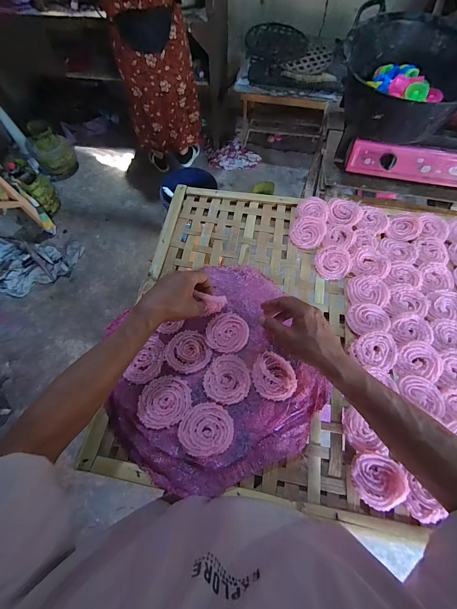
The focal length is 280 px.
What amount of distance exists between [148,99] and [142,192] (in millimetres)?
526

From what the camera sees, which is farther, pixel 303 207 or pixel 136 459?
pixel 303 207

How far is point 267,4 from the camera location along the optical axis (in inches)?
60.10

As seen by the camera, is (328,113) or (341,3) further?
(341,3)

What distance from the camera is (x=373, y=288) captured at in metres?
0.55

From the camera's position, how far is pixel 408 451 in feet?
1.11

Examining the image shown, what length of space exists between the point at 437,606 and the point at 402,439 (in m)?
0.15

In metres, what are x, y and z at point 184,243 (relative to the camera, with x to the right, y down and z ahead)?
(-0.095, -0.133, 0.609)

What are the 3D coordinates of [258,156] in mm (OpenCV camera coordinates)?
(205, -1000, 1888)

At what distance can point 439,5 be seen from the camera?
132.4 cm

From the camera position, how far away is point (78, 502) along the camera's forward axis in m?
1.07

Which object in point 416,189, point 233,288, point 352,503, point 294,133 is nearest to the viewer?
point 352,503

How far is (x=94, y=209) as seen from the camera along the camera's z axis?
1.74m

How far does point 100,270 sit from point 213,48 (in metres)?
1.30

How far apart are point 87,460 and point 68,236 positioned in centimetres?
160.4

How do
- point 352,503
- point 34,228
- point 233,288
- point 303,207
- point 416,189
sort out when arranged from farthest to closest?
point 34,228, point 416,189, point 303,207, point 233,288, point 352,503

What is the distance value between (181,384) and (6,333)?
4.797 ft

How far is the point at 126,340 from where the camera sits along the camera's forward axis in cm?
37.5

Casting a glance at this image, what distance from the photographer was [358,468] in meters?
0.41

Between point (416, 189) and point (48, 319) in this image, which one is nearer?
point (416, 189)

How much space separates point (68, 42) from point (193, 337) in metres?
1.91

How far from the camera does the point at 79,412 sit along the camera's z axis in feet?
1.15

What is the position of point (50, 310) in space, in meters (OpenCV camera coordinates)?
(-0.969, 0.032, 1.520)
